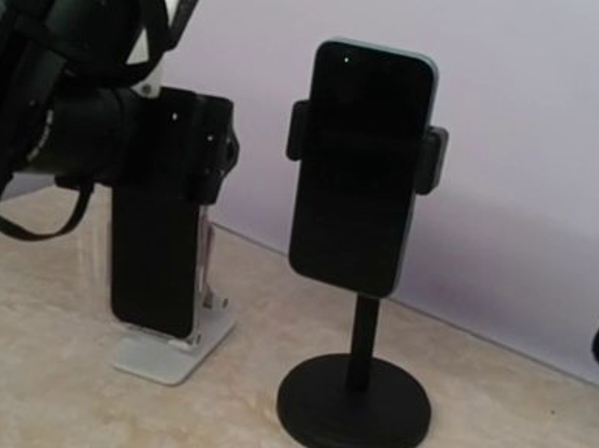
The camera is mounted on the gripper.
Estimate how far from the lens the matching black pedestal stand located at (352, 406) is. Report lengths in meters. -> 0.557
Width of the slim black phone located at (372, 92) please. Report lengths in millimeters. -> 68
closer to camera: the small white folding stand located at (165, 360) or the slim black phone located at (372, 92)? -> slim black phone
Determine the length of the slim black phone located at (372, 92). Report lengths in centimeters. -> 14.4
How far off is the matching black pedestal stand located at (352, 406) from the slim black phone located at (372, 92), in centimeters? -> 23.1
